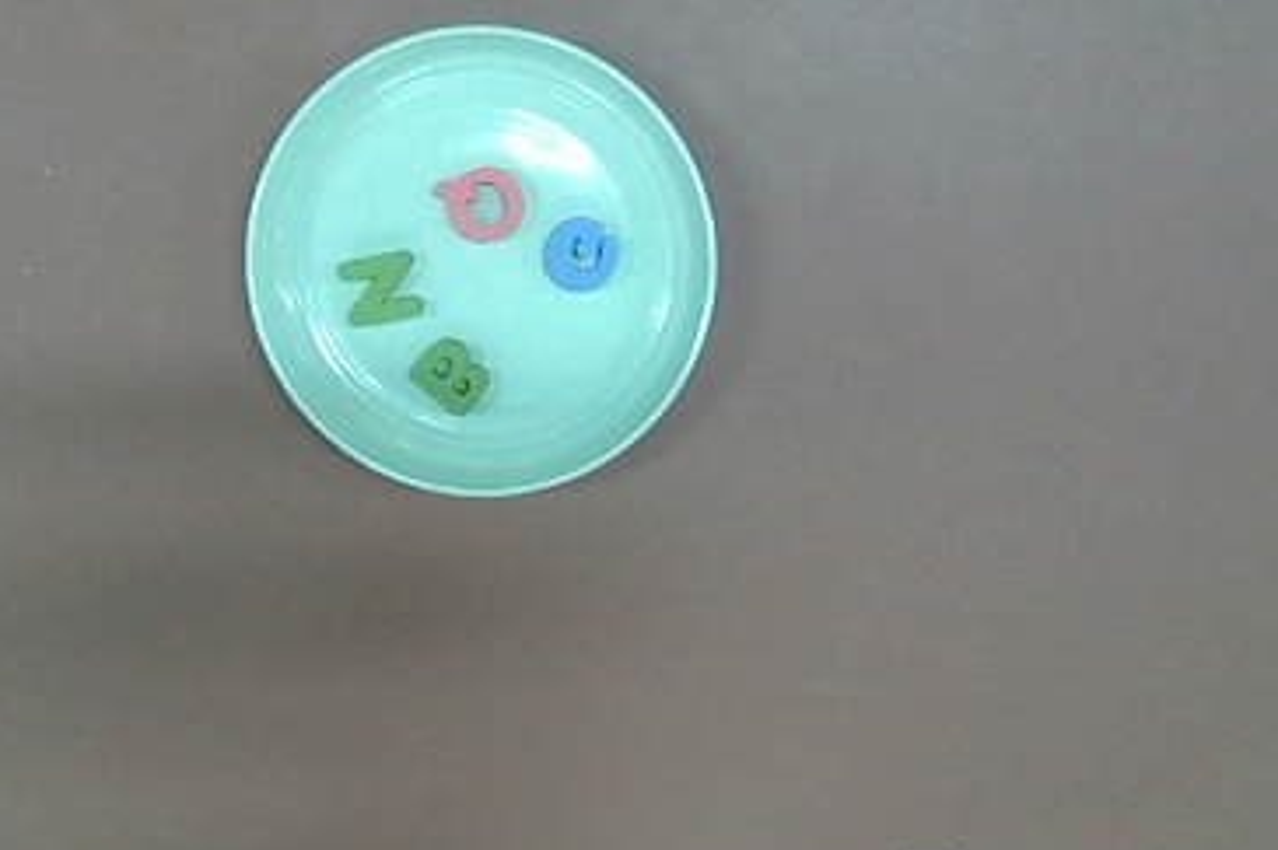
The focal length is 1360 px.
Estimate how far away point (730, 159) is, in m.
0.587
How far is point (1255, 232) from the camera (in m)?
0.589
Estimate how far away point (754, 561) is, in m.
0.614
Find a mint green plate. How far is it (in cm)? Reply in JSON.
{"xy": [481, 257], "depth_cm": 59.2}
